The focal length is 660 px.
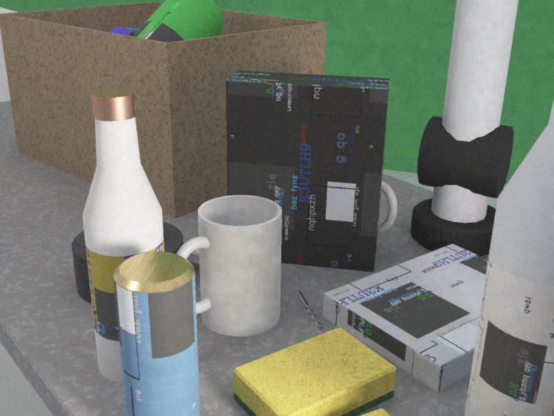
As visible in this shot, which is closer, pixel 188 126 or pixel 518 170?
pixel 518 170

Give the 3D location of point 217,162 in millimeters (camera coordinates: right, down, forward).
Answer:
(-79, -60, 878)

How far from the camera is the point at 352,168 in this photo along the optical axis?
680 mm

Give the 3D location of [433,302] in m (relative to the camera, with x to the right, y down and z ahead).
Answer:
(0.144, 0.087, 0.610)

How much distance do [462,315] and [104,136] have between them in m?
0.345

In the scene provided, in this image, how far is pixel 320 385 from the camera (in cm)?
49.2

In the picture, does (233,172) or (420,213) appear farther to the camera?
(420,213)

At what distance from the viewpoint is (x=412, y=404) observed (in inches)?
20.40

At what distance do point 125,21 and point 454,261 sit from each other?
0.769m

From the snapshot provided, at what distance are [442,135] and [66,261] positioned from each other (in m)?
0.442

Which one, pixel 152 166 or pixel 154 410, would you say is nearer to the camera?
pixel 154 410

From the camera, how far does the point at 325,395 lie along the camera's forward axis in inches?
18.95

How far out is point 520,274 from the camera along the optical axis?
1.299 feet

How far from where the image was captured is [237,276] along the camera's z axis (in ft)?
1.898

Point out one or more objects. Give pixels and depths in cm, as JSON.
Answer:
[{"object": "sponge", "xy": [316, 378], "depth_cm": 49.9}, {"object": "box", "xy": [311, 160], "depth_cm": 68.5}, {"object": "bottle", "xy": [116, 216], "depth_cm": 48.4}]

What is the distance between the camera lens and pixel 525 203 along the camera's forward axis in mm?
387

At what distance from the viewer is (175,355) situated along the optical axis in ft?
1.439

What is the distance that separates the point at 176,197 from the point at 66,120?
0.797ft
